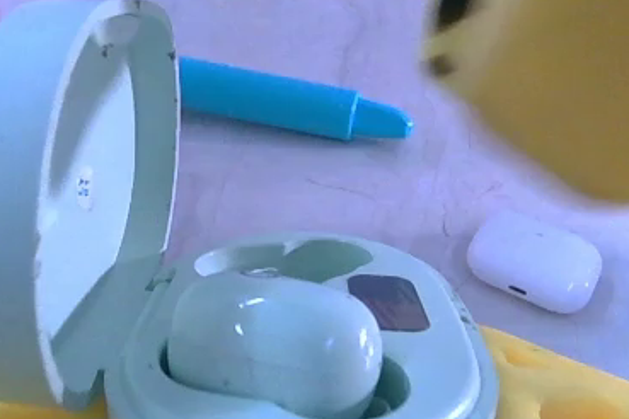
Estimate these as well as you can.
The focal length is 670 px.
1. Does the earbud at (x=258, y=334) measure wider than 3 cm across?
nope
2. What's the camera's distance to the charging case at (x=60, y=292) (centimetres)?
about 7.1 cm
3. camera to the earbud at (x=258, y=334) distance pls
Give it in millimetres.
about 61 mm
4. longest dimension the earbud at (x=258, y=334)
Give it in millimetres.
about 20 mm
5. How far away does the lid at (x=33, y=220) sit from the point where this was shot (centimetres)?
about 4.7 cm
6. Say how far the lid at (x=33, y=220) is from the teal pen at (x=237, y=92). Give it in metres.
about 0.381 m
